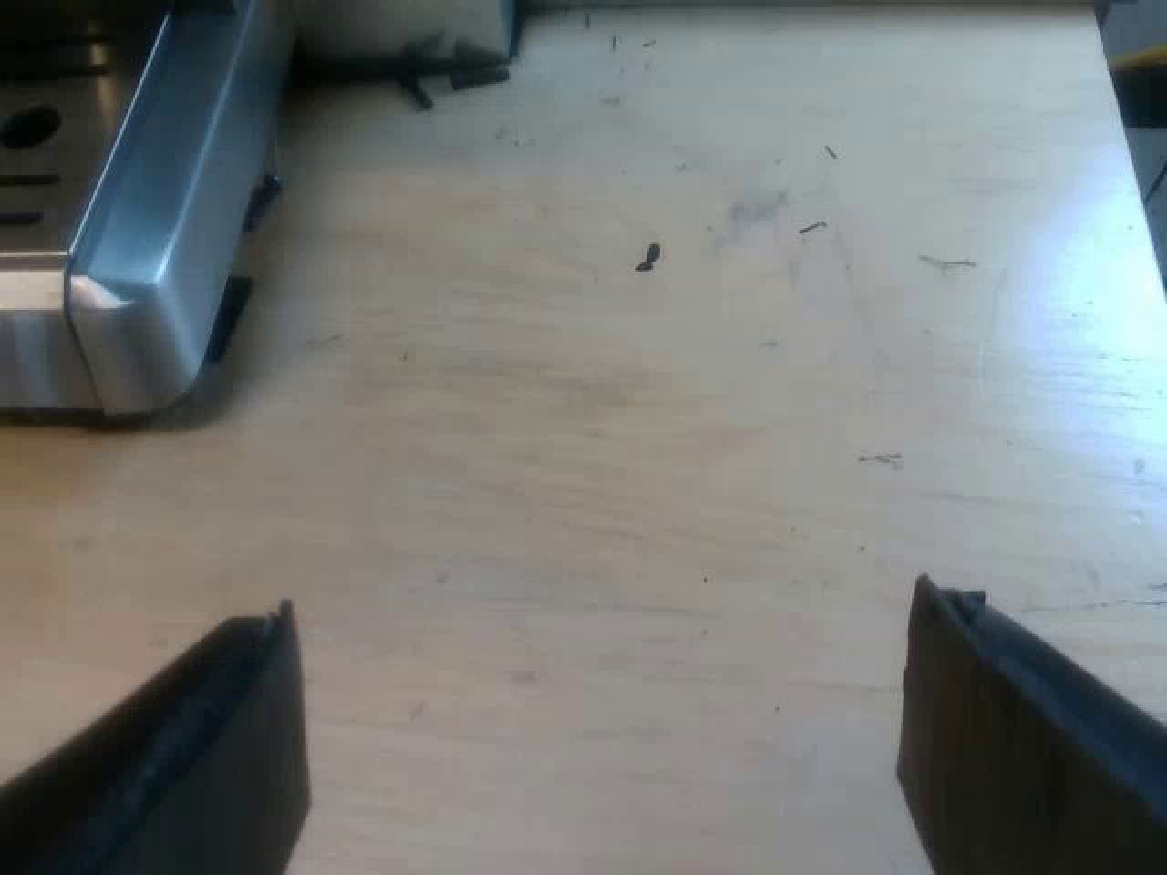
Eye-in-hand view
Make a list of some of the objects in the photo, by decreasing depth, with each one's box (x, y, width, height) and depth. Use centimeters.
- small black debris: [450, 67, 61, 24]; 42.6 cm
- small black debris: [398, 75, 36, 36]; 42.5 cm
- small black debris: [244, 173, 40, 59]; 39.5 cm
- silver metal appliance: [0, 0, 294, 416]; 33.3 cm

